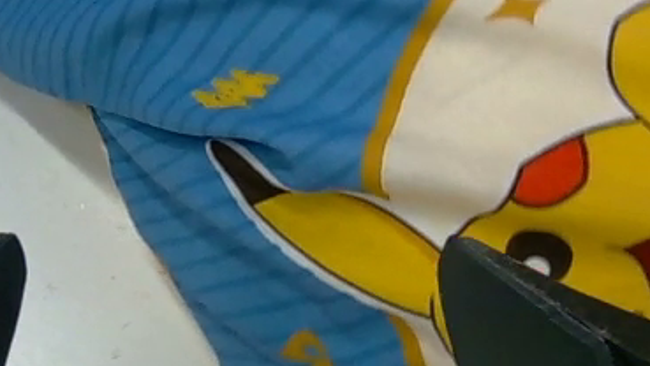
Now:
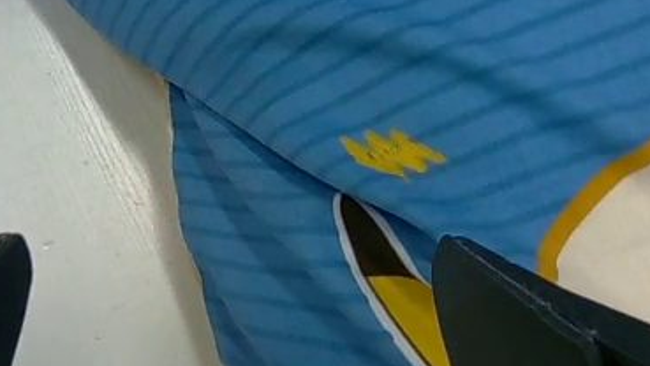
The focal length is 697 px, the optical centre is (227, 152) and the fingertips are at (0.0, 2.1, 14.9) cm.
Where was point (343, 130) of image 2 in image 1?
[194, 85]
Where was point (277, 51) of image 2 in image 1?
[133, 42]
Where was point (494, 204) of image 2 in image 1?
[327, 101]
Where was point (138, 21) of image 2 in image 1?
[34, 62]
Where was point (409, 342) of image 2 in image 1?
[295, 247]
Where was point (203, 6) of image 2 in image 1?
[69, 27]
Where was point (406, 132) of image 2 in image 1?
[242, 68]
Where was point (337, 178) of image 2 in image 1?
[190, 125]
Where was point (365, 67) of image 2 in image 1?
[197, 26]
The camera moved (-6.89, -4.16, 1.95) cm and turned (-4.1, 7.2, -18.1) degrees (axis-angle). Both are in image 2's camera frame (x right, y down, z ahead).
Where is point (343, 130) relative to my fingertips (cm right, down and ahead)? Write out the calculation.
In image 1: (194, 85)
Lens distortion: small
With the camera's turn undone = (194, 85) rotated by (4.1, -7.2, 18.1) degrees = (137, 13)
Parallax in x = 137 − 343 = -206 px
Pixels from centre = 137 − 227 = -90 px
Depth = (focal length × move right − pixels from centre × move ahead) ÷ parallax = (697 × (-6.89) − (-90) × 1.95) ÷ (-206) = (-4802.33 − (-175.5)) ÷ (-206) = -4626.83 ÷ (-206) = 22.5 cm
Right of the camera = (x − centre x) × depth ÷ focal length = (343 − 227) × 22.5 ÷ 697 = 3.7 cm
Down from the camera = (y − centre y) × depth ÷ focal length = (130 − 152) × 22.5 ÷ 697 = -0.7 cm
From the fingertips = (right, down, depth) − fingertips = (3.7, -0.7, 22.5) − (0.0, 2.1, 14.9) = (3.7, -2.8, 7.6) cm
Between the fingers? no
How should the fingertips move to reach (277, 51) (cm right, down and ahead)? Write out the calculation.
In image 1: (133, 42)
Lens distortion: small
With the camera's turn undone = (133, 42) rotated by (4.1, -7.2, 18.1) degrees = (90, -51)
Parallax in x = 90 − 277 = -187 px
Pixels from centre = 90 − 227 = -137 px
Depth = (focal length × move right − pixels from centre × move ahead) ÷ parallax = (697 × (-6.89) − (-137) × 1.95) ÷ (-187) = (-4802.33 − (-267.15)) ÷ (-187) = -4535.18 ÷ (-187) = 24.3 cm
Right of the camera = (x − centre x) × depth ÷ focal length = (277 − 227) × 24.3 ÷ 697 = 1.7 cm
Down from the camera = (y − centre y) × depth ÷ focal length = (51 − 152) × 24.3 ÷ 697 = -3.5 cm
From the fingertips = (right, down, depth) − fingertips = (1.7, -3.5, 24.3) − (0.0, 2.1, 14.9) = (1.7, -5.6, 9.4) cm
Between the fingers? no
